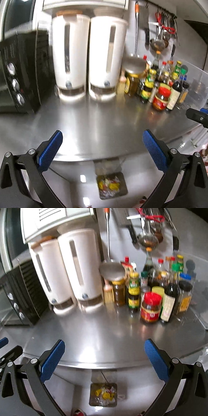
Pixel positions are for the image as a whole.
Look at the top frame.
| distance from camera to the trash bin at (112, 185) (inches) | 20.3 |
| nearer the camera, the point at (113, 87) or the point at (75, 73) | point at (75, 73) |
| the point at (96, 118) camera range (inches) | 15.6 |
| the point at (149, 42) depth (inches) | 19.4 |
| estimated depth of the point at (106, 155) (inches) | 10.5 |
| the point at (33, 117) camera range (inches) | 13.7 |
